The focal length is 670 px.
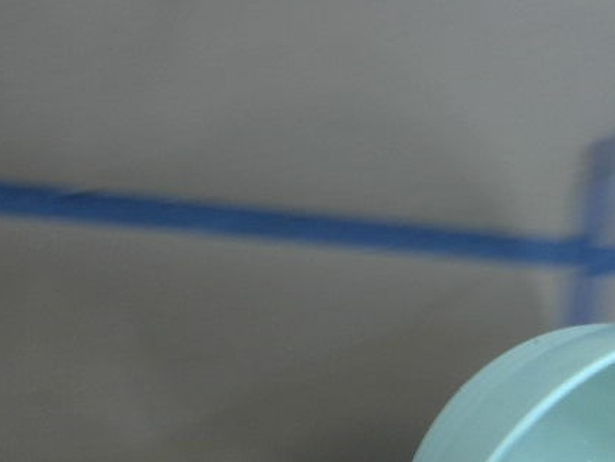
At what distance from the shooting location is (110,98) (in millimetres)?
205

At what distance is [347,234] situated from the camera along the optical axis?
0.213m

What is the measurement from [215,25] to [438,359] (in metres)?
0.127

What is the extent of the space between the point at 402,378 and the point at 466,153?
0.247 ft

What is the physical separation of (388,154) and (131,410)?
0.111 meters

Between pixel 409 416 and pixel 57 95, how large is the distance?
0.481 ft

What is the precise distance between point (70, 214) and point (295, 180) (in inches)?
2.66

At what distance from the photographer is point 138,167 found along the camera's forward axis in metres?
0.207

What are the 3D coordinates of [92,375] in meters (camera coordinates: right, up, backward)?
(-0.064, -0.043, -0.208)

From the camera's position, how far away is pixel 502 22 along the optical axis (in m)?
0.214

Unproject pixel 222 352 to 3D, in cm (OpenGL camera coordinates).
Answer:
(-2.6, -3.7, -21.2)

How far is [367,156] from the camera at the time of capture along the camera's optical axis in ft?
0.697

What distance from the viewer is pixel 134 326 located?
20.9cm

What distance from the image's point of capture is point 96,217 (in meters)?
0.206

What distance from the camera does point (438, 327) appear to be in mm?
217

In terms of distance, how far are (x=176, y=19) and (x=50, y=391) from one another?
11.7 centimetres

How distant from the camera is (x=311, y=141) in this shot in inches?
8.30

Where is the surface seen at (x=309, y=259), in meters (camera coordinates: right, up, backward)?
(0.001, -0.009, -0.212)
